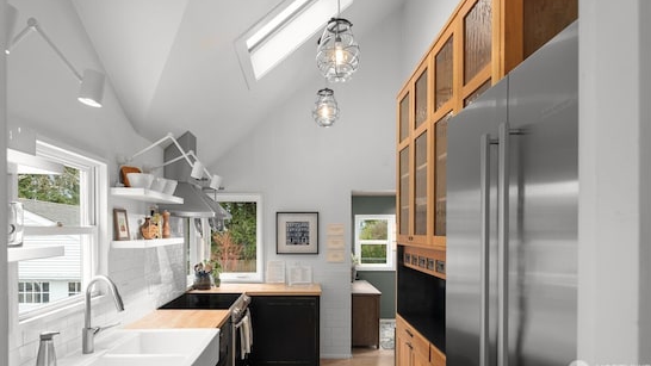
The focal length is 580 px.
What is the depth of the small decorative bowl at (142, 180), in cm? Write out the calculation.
Edge pixels: (126, 176), (154, 179)
Actual span ≈ 17.2 cm
Span in pixels = √((154 - 126)² + (179 - 176)²) = 28 px
Distance from the camera = focal length · actual span / span in pixels = 580 · 17.2 / 28 = 356.3 cm
